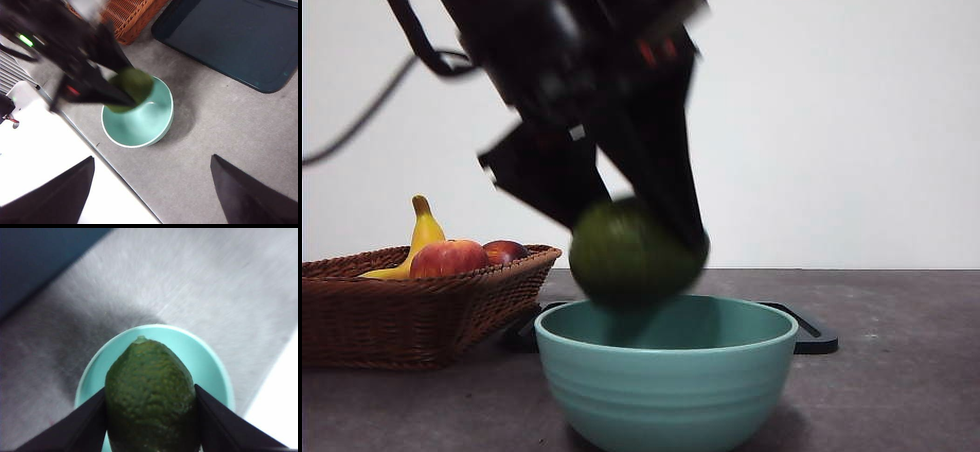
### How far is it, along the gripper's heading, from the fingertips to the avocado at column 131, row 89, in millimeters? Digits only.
140

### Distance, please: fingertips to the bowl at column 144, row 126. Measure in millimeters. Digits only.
242

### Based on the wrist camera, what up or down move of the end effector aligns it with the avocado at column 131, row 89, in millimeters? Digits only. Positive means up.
6

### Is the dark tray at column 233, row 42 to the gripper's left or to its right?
right

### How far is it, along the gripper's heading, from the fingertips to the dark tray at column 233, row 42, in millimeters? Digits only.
279

